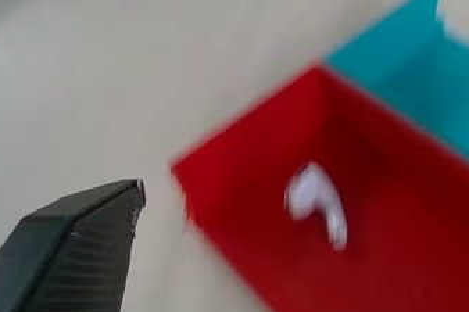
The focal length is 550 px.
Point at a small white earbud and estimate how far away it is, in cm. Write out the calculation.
Position in the image: (310, 194)
Endpoints: (292, 178), (347, 233)
Span in pixels = √((347 − 292)² + (233 − 178)²) = 78 px
Actual span ≈ 3.0 cm
Distance = focal length × actual span / span in pixels = 550 × 3.0 / 78 = 21.2 cm
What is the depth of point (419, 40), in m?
0.255
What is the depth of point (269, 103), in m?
0.207
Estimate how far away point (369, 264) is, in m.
0.197
